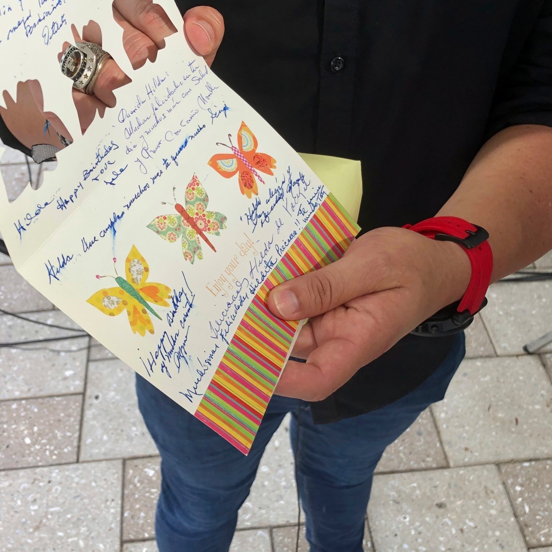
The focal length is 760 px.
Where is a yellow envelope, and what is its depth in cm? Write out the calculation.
Location: (340, 179)
Opposite edges: (315, 153), (361, 203)
Size in pixels = √((361 − 315)² + (203 − 153)²) = 68 px
Physical size ≈ 4.4 cm
Depth = focal length × physical size / size in pixels = 760 × 4.4 / 68 = 49.2 cm
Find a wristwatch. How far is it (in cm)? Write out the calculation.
Location: (475, 286)
Opposite edges: (455, 333), (461, 218)
Size in pixels = √((461 − 455)² + (333 − 218)²) = 115 px
Physical size ≈ 7.4 cm
Depth = focal length × physical size / size in pixels = 760 × 7.4 / 115 = 48.9 cm
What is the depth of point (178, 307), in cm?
42.2
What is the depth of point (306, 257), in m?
0.474
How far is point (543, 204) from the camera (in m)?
0.517
